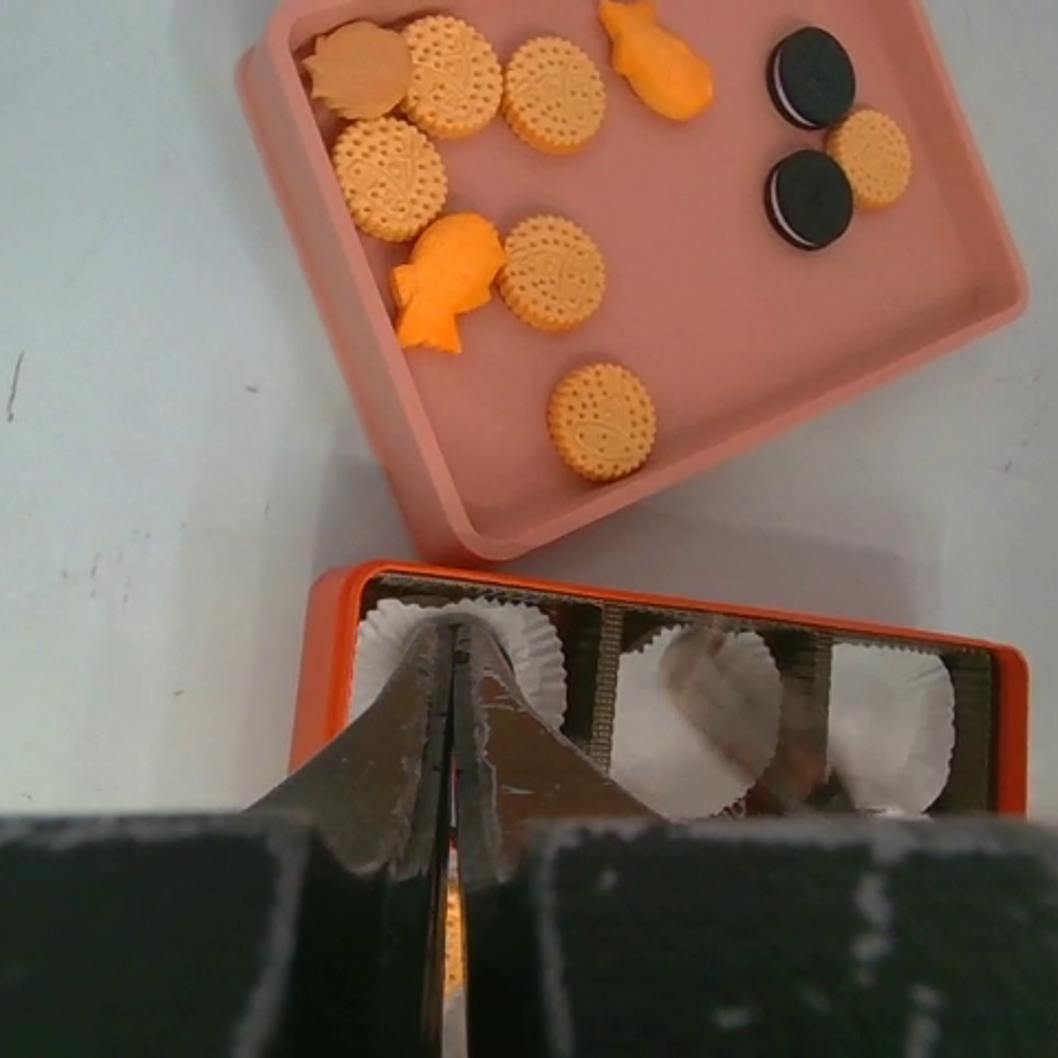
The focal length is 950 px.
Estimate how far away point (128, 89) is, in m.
0.358
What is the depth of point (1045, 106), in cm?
55.2
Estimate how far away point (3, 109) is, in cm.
34.1
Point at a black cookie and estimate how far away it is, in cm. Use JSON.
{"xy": [812, 67], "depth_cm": 45.4}
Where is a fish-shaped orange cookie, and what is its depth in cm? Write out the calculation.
Position in the image: (441, 281)
Endpoints: (409, 263), (484, 305)
Span in pixels = √((484 - 409)² + (305 - 263)²) = 86 px
Physical span ≈ 3.4 cm
Distance from the camera = focal length × physical span / span in pixels = 950 × 3.4 / 86 = 37.6 cm
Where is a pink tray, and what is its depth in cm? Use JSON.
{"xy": [759, 329], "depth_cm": 44.6}
